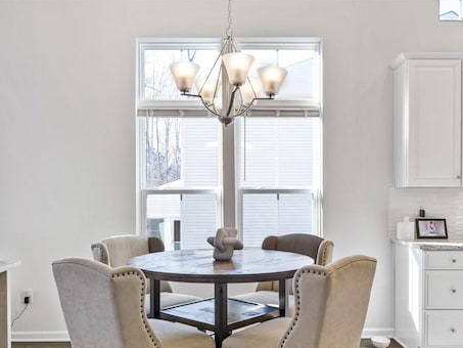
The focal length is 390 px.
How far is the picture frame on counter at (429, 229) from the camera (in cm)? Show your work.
Opposite edges: (415, 228), (447, 228)
Real size ≈ 28.0 cm
Apparent size = 447 − 415 = 32 px
Depth = focal length × real size / apparent size = 390 × 28.0 / 32 = 341.2 cm
